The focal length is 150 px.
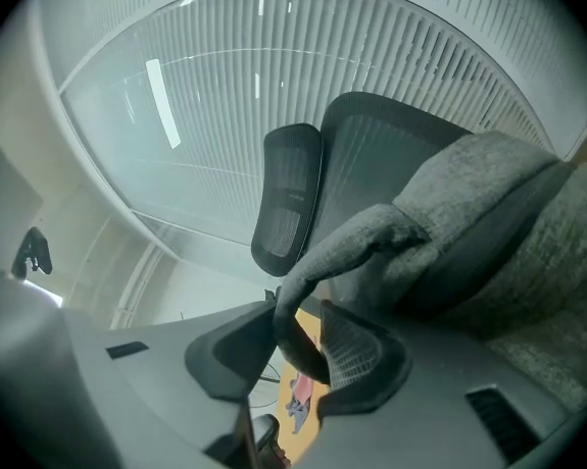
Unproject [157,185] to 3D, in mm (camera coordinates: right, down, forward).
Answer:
(-755, -261, 674)

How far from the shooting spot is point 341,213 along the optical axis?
323mm

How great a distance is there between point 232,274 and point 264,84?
2.005m

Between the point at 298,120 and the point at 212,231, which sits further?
the point at 212,231

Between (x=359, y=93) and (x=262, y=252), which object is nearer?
(x=359, y=93)

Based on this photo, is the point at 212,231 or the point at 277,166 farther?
the point at 212,231

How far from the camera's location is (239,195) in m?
0.620

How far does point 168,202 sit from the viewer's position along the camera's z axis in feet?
2.601

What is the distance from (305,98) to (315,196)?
23.9 centimetres

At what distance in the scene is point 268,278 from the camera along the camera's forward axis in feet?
5.312

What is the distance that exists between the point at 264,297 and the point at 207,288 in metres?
0.816

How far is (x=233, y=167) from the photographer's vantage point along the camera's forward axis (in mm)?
505

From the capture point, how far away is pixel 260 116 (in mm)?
341

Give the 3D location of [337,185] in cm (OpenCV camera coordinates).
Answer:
(9.4, -10.6, 31.3)

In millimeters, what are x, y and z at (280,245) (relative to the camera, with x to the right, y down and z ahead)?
(-36, 29, 410)

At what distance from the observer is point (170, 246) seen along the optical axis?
5.510 ft

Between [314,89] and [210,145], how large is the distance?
0.373m

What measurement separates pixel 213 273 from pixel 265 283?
774 millimetres

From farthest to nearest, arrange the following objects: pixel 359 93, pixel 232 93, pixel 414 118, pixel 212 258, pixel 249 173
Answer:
pixel 212 258 → pixel 249 173 → pixel 232 93 → pixel 359 93 → pixel 414 118

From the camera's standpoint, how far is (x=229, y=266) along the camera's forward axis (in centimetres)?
160.2

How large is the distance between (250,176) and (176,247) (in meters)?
1.746

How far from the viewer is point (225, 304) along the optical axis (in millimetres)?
1853

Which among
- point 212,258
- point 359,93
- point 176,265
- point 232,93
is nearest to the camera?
point 359,93
